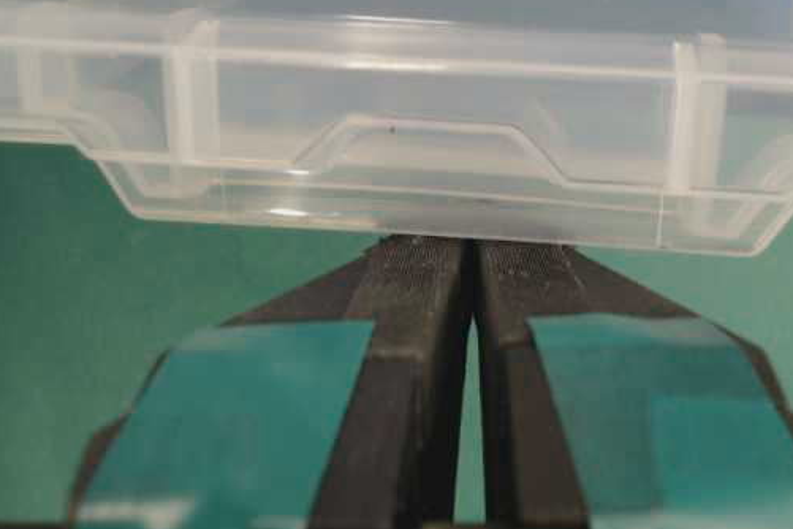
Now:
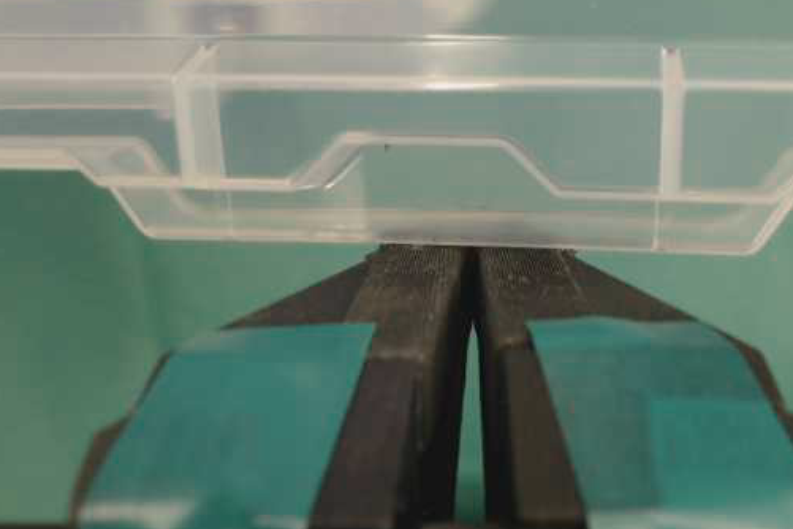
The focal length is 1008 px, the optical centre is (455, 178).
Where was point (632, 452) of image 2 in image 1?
on the gripper
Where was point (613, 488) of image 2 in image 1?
on the gripper
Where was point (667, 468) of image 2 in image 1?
on the gripper
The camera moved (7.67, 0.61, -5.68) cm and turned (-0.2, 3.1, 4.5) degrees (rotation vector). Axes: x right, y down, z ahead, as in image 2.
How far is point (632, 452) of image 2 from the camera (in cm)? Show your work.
In image 1: it moves with the camera, so can't triangulate
Depth ≈ 7.0 cm
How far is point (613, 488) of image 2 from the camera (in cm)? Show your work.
In image 1: it moves with the camera, so can't triangulate
Depth ≈ 6.7 cm
